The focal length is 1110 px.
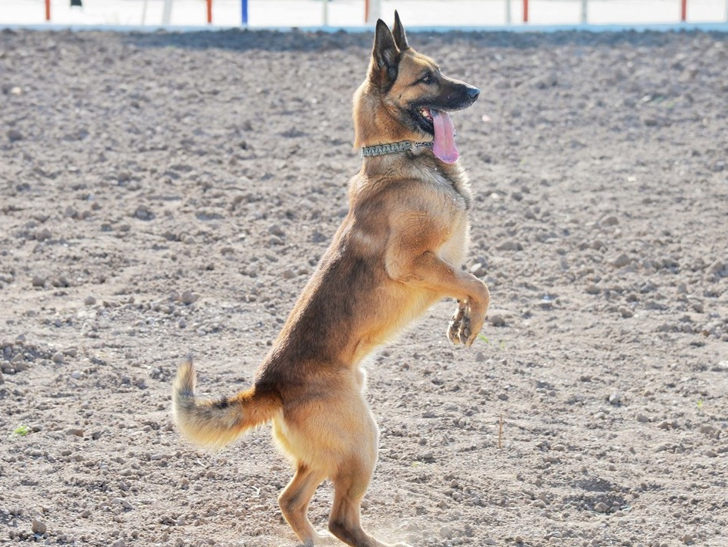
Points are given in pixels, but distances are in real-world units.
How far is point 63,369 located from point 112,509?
1.65 m

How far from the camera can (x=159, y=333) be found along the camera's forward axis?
7.14 metres

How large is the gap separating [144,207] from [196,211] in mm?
447

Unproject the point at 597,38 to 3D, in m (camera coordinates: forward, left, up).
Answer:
(14.89, -3.12, 3.14)

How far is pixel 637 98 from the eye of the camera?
12419mm

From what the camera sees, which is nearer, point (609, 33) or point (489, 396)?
point (489, 396)

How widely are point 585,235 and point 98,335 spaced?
394cm

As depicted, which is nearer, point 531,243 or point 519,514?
point 519,514

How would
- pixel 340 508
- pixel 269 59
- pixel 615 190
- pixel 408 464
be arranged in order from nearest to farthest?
pixel 340 508 < pixel 408 464 < pixel 615 190 < pixel 269 59

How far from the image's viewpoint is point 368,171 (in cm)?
536

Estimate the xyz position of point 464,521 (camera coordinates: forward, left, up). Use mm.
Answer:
(5062, -459, -1124)

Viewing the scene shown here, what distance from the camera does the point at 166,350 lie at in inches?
272

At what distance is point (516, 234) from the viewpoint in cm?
888

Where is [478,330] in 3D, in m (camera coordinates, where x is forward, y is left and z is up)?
(5.18, -0.53, -0.27)

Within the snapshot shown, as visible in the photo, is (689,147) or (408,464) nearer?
(408,464)

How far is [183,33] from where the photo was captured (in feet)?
49.3

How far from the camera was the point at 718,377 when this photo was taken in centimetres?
663

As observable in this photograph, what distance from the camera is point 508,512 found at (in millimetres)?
5149

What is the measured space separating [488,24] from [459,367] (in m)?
10.9

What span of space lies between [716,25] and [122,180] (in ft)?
30.9

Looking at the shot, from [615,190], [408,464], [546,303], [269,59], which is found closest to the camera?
[408,464]

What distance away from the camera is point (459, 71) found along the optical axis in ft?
43.7

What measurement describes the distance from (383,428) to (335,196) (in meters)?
3.91
